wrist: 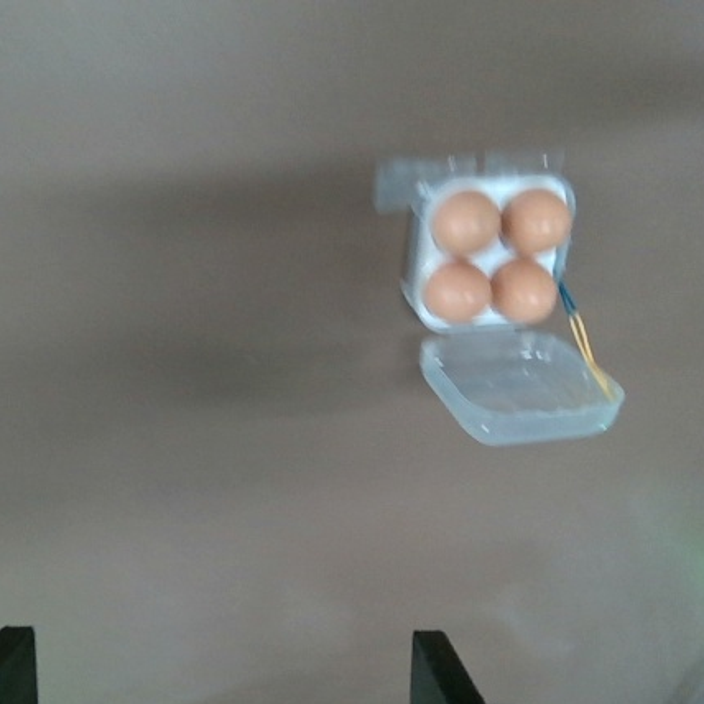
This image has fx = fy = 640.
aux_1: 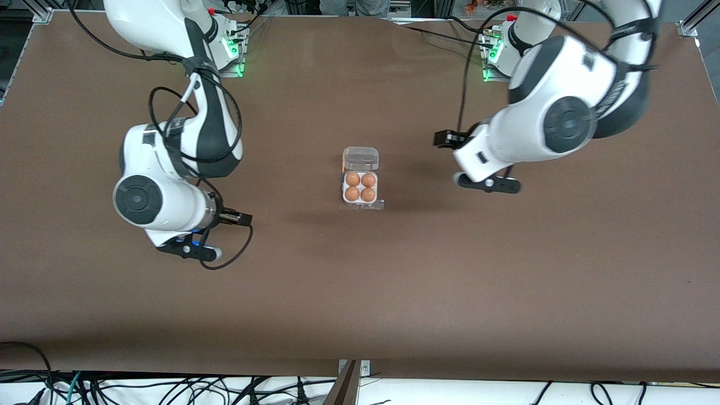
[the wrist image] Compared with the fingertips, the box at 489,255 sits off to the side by 153 millimeters to the right.
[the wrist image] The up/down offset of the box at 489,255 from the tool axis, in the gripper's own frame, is 134 millimeters up.
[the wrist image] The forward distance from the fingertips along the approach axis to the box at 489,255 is 258 millimeters.
